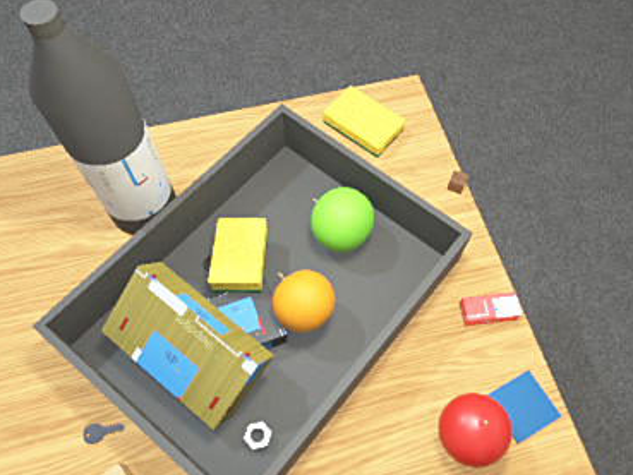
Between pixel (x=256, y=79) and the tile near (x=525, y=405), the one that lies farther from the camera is pixel (x=256, y=79).
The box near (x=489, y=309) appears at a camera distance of 26.3 in.
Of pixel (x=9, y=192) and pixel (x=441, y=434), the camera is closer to pixel (x=441, y=434).
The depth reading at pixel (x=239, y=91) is 69.8 in.
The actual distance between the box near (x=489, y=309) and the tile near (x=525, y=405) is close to 4.6 in.
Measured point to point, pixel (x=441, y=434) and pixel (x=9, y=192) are 25.0 in apart.
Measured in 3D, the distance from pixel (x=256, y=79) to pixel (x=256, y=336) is 51.6 in.
